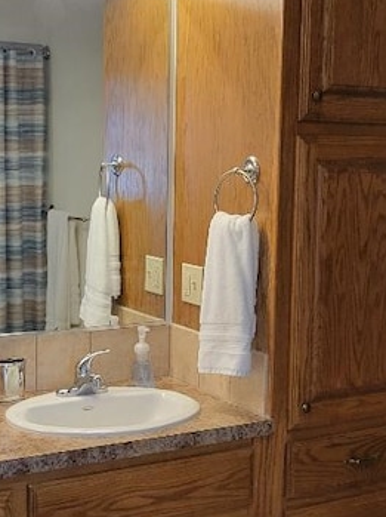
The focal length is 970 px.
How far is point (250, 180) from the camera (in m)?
2.459
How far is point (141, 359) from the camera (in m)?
2.660
